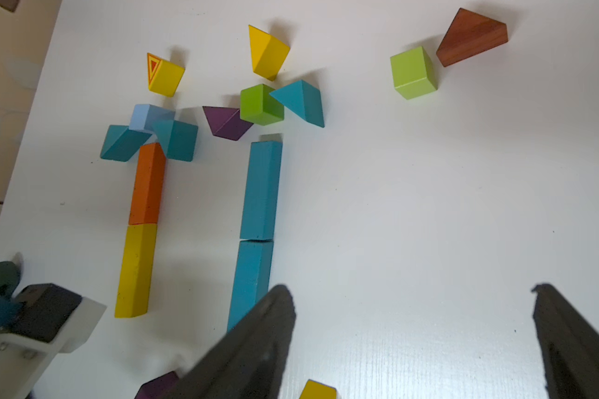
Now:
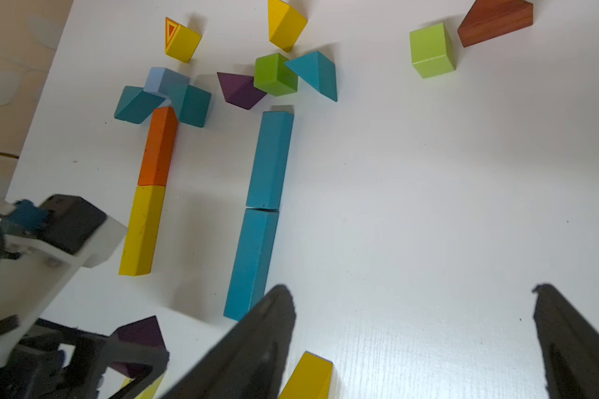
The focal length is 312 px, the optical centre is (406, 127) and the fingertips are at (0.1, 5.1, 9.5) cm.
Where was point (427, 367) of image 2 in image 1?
[429, 385]
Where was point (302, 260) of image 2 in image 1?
[300, 288]
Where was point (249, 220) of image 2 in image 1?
[244, 252]
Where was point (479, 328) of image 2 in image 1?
[476, 342]
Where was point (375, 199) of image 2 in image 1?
[368, 221]
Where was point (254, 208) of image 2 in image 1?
[248, 240]
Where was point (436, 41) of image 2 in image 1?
[417, 65]
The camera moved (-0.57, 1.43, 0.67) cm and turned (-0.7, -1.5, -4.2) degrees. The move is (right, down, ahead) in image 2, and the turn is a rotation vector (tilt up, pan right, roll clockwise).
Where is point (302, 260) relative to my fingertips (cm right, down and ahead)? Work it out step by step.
Same point in image 1: (300, 288)
Lens distortion: small, but non-square pixels can throw off triangulation
Depth by eye ~ 28.3 cm
Right of the camera ~ -9.5 cm
Down from the camera ~ 11.3 cm
Offset = (right, down, depth) - fingertips = (-9.5, 11.3, 28.3) - (0.1, 5.1, 9.5) = (-9.6, 6.2, 18.8) cm
Between the fingers? no
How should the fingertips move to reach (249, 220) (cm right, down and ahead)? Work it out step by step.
Same point in image 1: (244, 252)
Lens distortion: small, but non-square pixels can throw off triangulation
Depth by eye ~ 29.8 cm
Right of the camera ~ -15.1 cm
Down from the camera ~ 8.3 cm
Offset = (right, down, depth) - fingertips = (-15.1, 8.3, 29.8) - (0.1, 5.1, 9.5) = (-15.2, 3.2, 20.3) cm
Between the fingers? no
